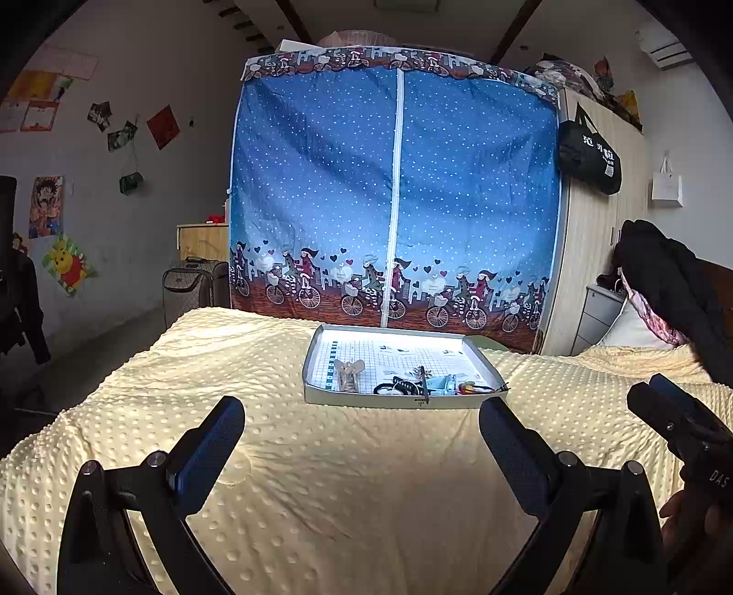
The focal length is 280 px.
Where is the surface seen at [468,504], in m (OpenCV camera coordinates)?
(0.119, 0.206, 0.247)

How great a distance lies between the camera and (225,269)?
52.89 inches

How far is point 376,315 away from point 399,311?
99mm

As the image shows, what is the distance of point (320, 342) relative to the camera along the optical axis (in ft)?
2.008

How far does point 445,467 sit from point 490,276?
0.962m

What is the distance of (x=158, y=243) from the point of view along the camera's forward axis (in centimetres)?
193.1

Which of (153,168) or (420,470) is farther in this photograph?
(153,168)

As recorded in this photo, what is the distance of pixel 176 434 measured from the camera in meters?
0.258

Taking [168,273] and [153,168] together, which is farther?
[153,168]

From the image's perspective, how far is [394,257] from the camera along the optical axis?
110.8cm

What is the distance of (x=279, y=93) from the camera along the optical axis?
96.0 cm

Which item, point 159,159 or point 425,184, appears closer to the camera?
point 425,184

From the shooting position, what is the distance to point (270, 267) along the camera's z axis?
1214mm

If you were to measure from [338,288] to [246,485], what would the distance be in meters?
1.001

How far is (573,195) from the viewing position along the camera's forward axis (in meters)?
0.984

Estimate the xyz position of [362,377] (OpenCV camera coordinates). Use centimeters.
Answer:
(0.0, 10.6, 50.6)

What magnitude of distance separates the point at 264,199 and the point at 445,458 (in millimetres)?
1193

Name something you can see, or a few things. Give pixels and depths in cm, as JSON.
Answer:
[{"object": "blue fabric wardrobe", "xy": [394, 192], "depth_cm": 104.1}, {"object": "cream dotted blanket", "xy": [344, 485], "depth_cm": 26.5}, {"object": "suitcase", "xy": [193, 286], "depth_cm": 119.3}, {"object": "wooden wardrobe", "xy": [591, 247], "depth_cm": 104.3}, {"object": "shallow grey tray", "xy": [321, 398], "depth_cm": 41.3}]
